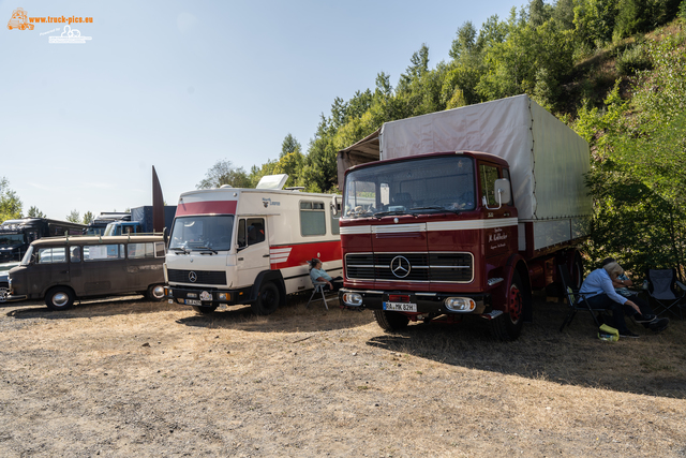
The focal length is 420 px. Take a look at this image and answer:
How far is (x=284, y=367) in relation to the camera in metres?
5.62

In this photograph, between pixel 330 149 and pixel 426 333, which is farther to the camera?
pixel 330 149

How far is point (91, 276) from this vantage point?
11.2 meters

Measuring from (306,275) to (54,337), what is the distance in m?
5.28

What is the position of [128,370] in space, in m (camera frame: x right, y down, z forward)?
(-2.99, 1.97, 5.82)

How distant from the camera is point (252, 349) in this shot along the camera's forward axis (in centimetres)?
660

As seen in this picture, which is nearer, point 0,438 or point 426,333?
point 0,438

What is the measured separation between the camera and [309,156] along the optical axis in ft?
151

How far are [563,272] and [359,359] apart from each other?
4339 mm

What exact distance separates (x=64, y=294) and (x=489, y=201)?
36.0ft

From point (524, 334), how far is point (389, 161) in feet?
11.9

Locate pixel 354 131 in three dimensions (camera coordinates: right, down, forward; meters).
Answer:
(1.22, -10.57, 45.34)

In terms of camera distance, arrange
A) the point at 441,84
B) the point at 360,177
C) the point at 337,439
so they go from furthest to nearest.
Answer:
the point at 441,84 > the point at 360,177 > the point at 337,439

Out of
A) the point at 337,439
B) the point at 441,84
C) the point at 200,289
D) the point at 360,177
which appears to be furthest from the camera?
the point at 441,84

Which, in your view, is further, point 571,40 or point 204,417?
point 571,40

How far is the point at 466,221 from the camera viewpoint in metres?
5.44

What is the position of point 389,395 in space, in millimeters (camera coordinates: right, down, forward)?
(506, 1804, 4543)

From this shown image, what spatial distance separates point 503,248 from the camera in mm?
6008

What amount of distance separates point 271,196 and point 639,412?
755 centimetres

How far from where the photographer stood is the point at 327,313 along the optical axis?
9.33m

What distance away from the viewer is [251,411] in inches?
167

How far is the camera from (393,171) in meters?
6.12

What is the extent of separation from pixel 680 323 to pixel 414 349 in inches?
194
